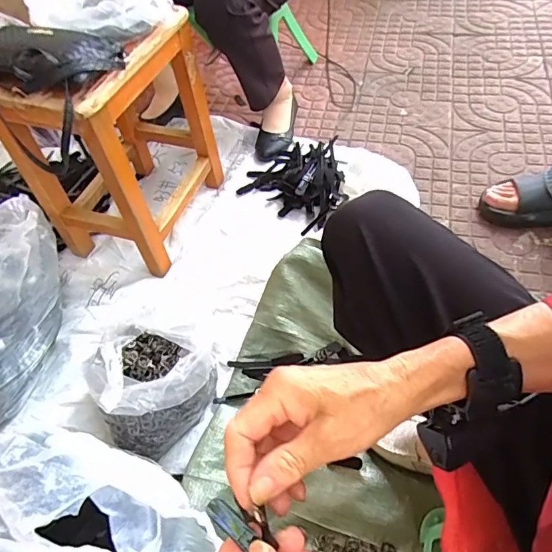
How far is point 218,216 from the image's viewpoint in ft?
3.237

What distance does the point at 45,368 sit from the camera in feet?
2.635

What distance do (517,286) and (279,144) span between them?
809mm

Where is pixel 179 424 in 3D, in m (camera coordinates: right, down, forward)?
(-0.142, 0.219, 0.660)

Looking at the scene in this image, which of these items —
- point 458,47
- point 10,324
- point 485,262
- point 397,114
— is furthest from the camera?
point 458,47

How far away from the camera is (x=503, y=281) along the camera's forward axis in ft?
1.342

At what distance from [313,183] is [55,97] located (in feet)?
1.706

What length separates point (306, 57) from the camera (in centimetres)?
134.0

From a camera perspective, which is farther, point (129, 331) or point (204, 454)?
point (129, 331)

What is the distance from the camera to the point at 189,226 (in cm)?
98.7

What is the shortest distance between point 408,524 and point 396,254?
0.421 metres

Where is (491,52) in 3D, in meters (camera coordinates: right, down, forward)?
(0.608, -0.631, 1.298)

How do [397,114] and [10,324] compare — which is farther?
[397,114]

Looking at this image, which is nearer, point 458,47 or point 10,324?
point 10,324

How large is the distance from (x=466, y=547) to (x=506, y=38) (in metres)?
1.385

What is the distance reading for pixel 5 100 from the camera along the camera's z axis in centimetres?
64.7

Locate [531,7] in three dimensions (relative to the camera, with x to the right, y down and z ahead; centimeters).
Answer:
(78.1, -81.9, 140.6)

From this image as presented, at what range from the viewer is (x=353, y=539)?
611 mm

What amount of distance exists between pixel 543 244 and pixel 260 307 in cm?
57.3

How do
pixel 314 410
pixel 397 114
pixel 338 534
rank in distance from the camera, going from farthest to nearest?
pixel 397 114 → pixel 338 534 → pixel 314 410

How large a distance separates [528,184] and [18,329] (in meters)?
0.982

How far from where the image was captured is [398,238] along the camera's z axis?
414 millimetres

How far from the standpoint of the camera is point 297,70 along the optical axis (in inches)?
53.40
